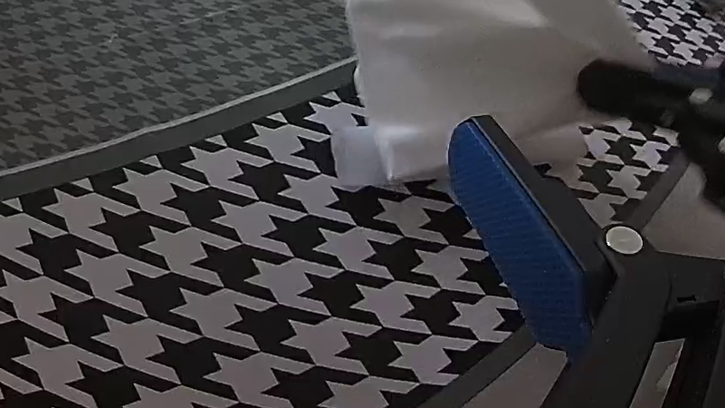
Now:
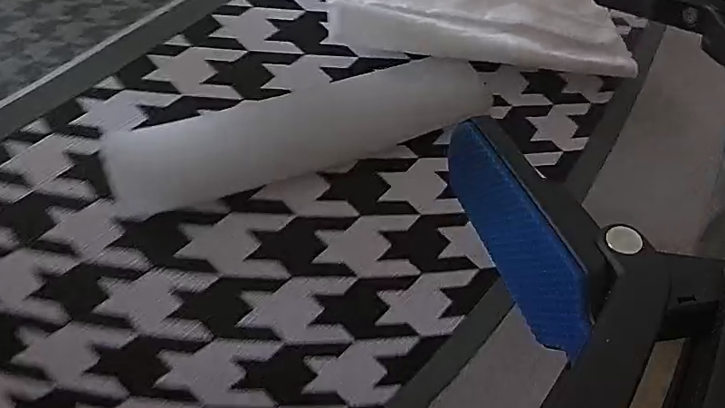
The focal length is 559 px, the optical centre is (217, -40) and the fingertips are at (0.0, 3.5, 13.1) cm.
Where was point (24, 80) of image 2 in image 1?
[241, 92]
